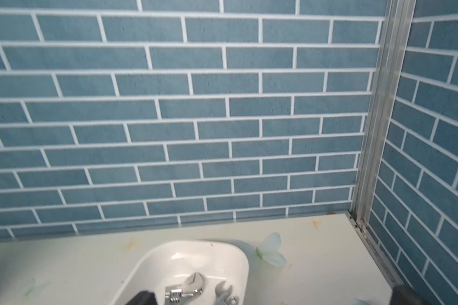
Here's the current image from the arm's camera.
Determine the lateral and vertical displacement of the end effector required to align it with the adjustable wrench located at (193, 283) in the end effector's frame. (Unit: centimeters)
12.1 centimeters to the left, then 26.9 centimeters down.
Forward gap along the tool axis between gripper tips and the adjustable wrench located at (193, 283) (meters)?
0.209 meters.
